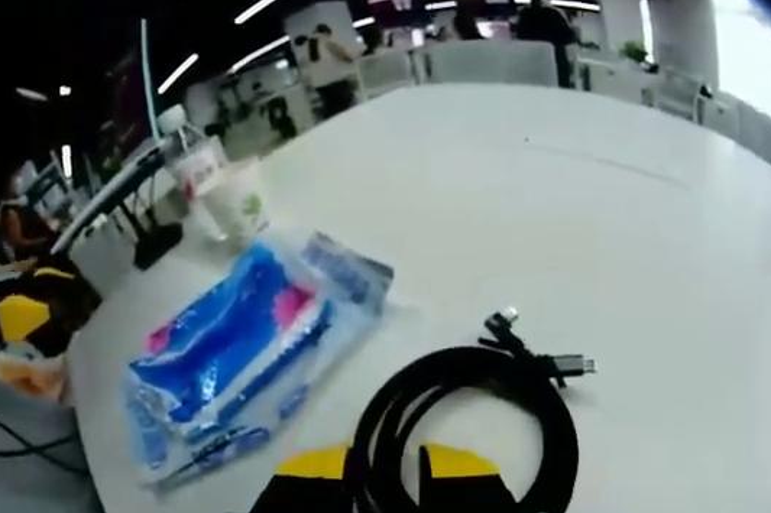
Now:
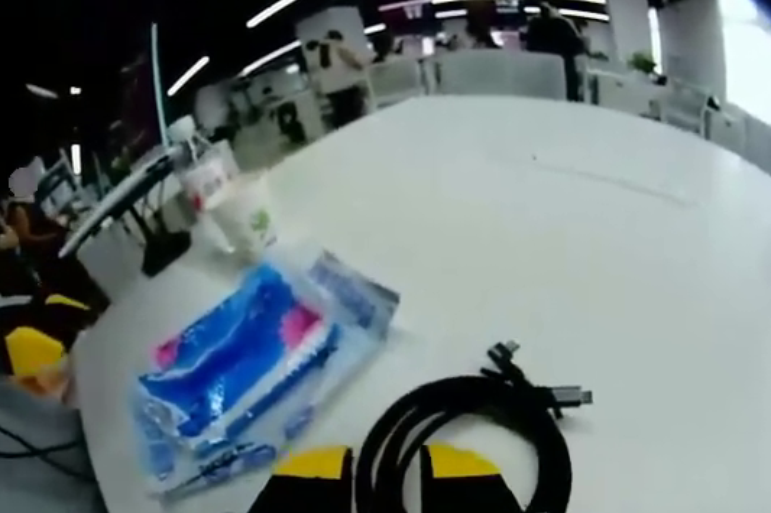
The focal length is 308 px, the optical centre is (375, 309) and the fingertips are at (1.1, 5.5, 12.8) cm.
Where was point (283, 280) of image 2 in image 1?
[275, 259]
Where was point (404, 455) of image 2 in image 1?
[402, 428]
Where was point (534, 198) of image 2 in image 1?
[528, 178]
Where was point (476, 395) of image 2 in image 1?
[474, 368]
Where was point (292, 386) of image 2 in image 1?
[286, 365]
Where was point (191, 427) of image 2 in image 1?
[183, 412]
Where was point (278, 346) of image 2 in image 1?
[270, 326]
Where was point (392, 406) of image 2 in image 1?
[388, 382]
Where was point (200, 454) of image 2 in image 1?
[192, 440]
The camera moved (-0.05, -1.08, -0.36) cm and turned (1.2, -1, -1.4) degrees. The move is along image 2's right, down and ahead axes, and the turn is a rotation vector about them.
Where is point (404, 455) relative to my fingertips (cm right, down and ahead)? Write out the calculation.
Match in image 1: (402, 428)
Lens distortion: too large to triangulate
Estimated depth ≈ 13.5 cm
Right of the camera ≈ 1.4 cm
Down from the camera ≈ 7.0 cm
From the fingertips = (right, down, depth) − fingertips = (1.4, 7.0, 13.5) − (1.1, 5.5, 12.8) = (0.3, 1.5, 0.7) cm
Between the fingers? maybe
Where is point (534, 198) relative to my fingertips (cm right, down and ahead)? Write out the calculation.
Match in image 1: (528, 178)
Lens distortion: too large to triangulate
Estimated depth ≈ 26.7 cm
Right of the camera ≈ 16.1 cm
Down from the camera ≈ -11.3 cm
From the fingertips = (right, down, depth) − fingertips = (16.1, -11.3, 26.7) − (1.1, 5.5, 12.8) = (15.0, -16.8, 13.9) cm
Between the fingers? no
